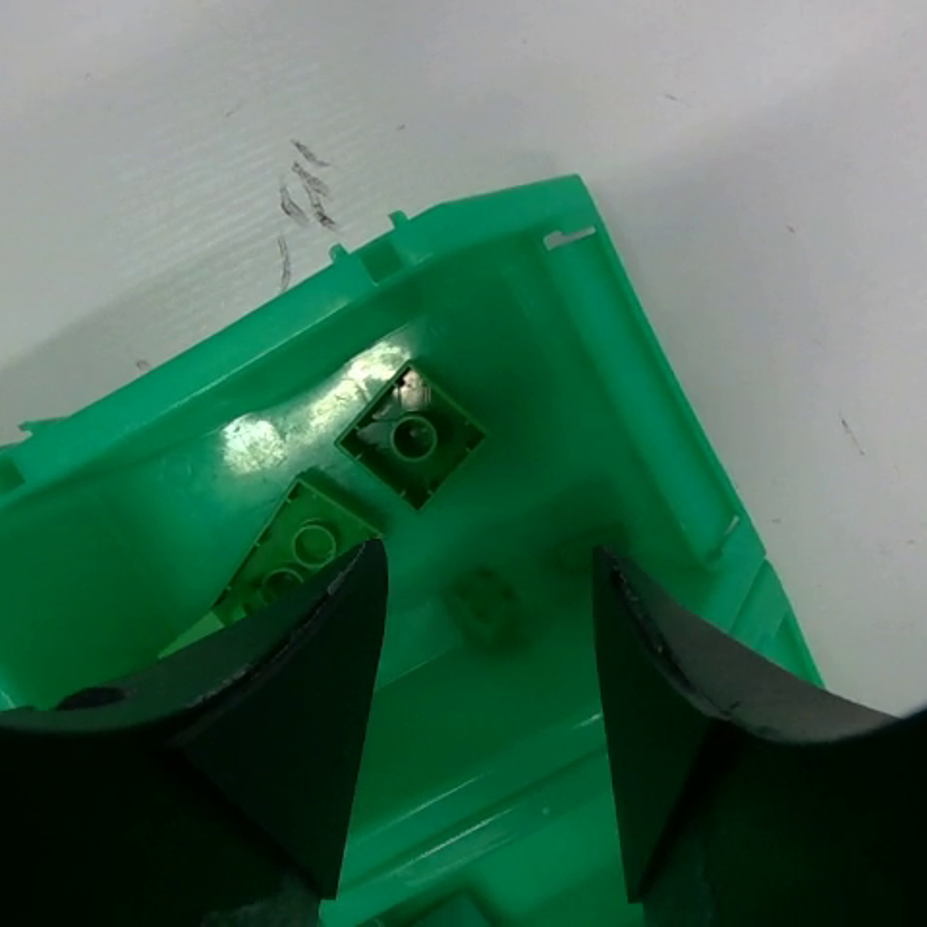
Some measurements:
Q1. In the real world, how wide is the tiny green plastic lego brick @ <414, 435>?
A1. approximately 30 mm

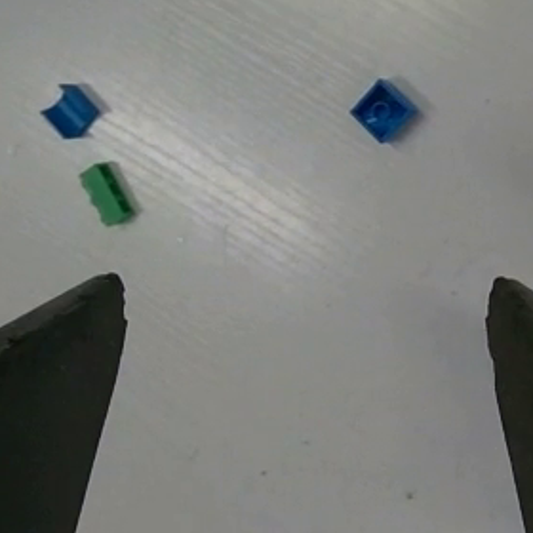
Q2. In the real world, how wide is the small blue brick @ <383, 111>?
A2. approximately 18 mm

